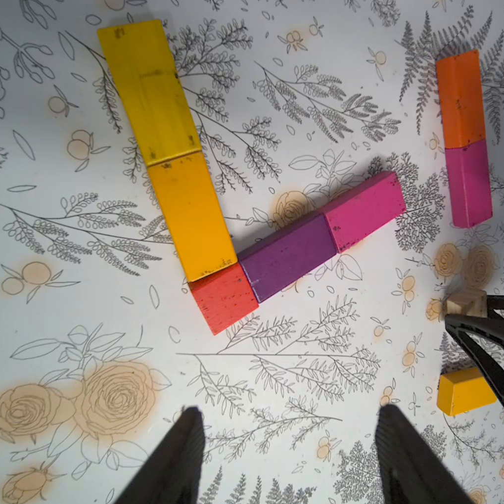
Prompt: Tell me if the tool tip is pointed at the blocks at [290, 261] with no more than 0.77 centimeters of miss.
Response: no

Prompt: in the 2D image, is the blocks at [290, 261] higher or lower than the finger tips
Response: higher

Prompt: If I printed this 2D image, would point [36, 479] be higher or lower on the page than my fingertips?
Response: lower

